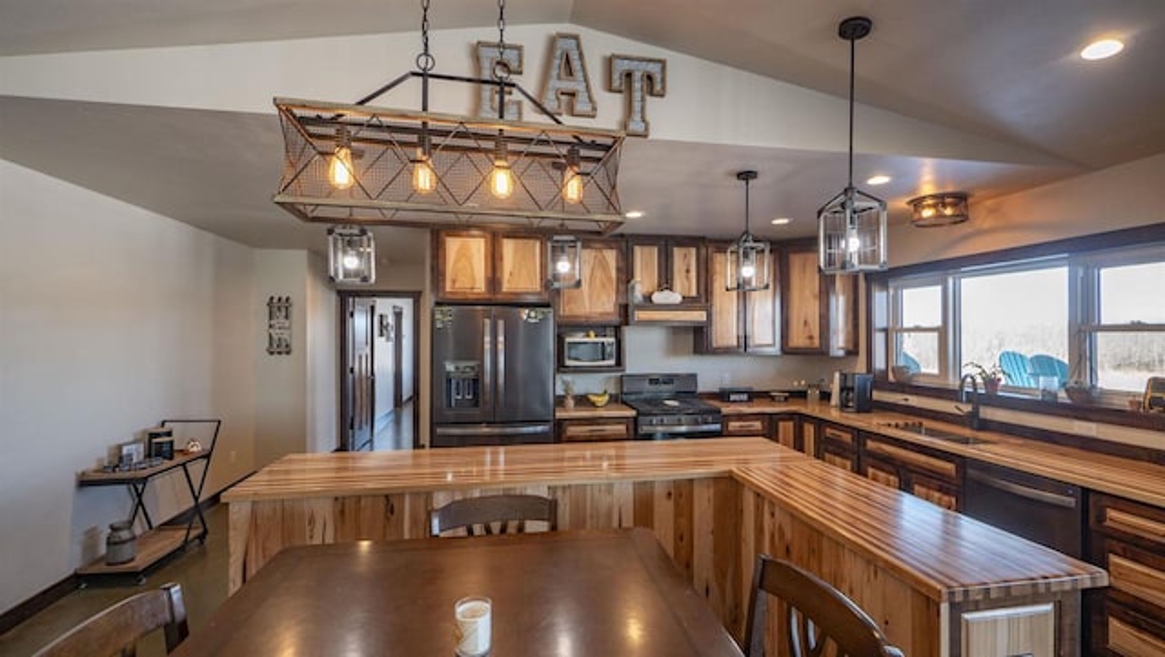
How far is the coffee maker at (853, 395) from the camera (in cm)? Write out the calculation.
Endpoints: (855, 372), (856, 412)
Actual size: about 32.0 cm
Apparent size = sqrt((856 - 855)^2 + (412 - 372)^2) = 40 px
Focal length: about 510 px
Distance = focal length * actual size / apparent size = 510 * 32.0 / 40 = 408.0 cm
